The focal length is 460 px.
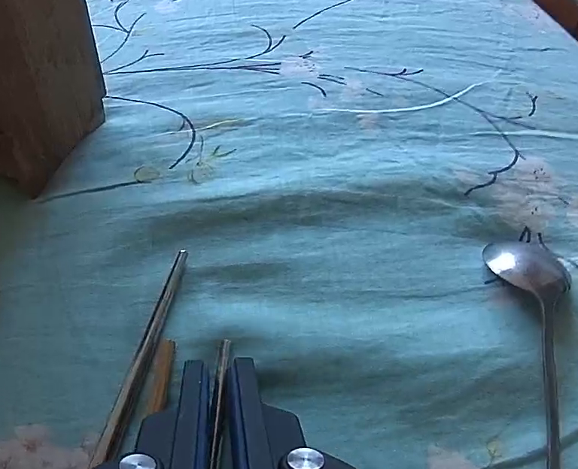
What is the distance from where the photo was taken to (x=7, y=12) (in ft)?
0.419

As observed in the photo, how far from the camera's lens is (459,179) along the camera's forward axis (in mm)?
181

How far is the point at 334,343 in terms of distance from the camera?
135mm

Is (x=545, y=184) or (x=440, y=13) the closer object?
(x=545, y=184)

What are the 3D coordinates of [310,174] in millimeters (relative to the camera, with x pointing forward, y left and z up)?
(180, -9, 23)

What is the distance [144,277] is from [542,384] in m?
0.135

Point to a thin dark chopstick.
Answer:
[214, 461]

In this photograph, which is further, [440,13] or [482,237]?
[440,13]

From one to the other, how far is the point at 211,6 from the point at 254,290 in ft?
0.738

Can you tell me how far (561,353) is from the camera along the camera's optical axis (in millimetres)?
132

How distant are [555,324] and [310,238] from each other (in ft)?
0.303

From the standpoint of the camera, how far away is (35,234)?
0.159 m

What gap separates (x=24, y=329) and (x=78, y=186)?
0.220 feet

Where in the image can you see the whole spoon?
(530,267)

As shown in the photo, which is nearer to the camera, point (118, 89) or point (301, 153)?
point (301, 153)

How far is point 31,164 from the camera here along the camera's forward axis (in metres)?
0.168

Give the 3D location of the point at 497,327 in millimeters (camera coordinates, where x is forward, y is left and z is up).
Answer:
(139, -69, -29)

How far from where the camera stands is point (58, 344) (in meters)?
0.131

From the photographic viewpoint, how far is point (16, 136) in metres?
0.156
